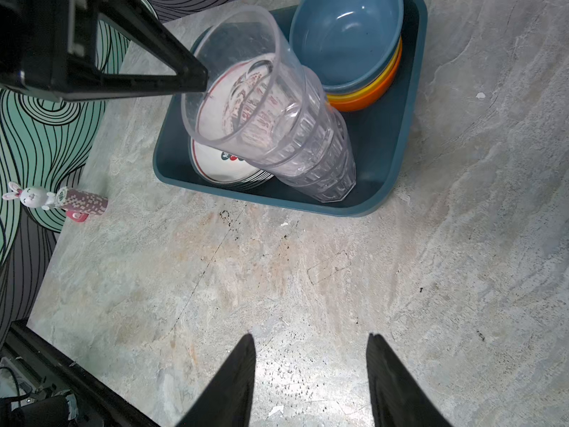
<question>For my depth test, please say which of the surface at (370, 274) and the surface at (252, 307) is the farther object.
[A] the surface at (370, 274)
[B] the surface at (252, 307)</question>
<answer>B</answer>
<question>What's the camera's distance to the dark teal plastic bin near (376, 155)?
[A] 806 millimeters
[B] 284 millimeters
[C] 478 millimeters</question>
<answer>B</answer>
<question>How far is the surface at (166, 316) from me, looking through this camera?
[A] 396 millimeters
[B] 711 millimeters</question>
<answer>A</answer>
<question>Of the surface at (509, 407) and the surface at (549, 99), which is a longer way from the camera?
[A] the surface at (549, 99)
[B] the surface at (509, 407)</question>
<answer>A</answer>
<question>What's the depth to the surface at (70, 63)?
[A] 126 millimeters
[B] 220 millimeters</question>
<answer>A</answer>
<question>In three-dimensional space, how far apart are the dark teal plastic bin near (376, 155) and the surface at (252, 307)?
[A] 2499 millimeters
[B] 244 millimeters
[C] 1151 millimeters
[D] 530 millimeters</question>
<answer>B</answer>
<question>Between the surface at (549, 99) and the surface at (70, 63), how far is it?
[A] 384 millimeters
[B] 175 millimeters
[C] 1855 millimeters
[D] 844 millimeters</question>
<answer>A</answer>
